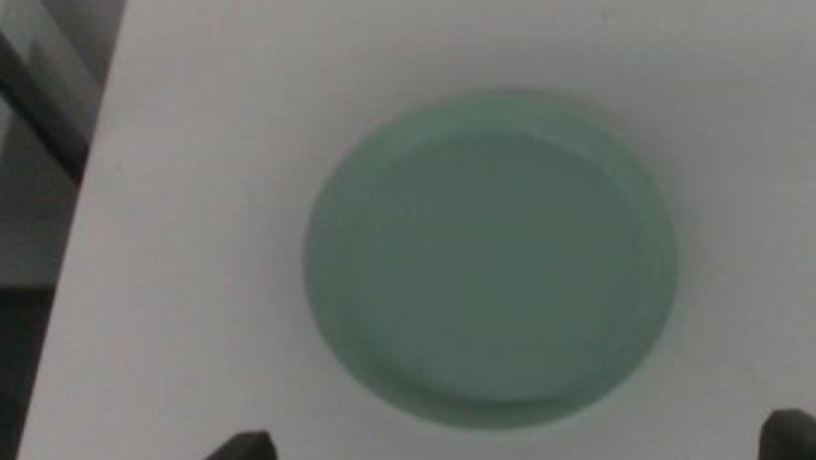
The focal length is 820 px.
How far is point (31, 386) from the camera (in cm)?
40.7
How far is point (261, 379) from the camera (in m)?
0.387
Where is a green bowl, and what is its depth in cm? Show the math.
Pixel: (487, 259)
Endpoints: (328, 343), (652, 181)
Size in the image = sqrt((652 - 328)^2 + (343 - 181)^2) = 362 px
Actual size: about 18.5 cm
Depth = focal length * actual size / size in the image = 820 * 18.5 / 362 = 41.9 cm
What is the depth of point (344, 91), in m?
0.464
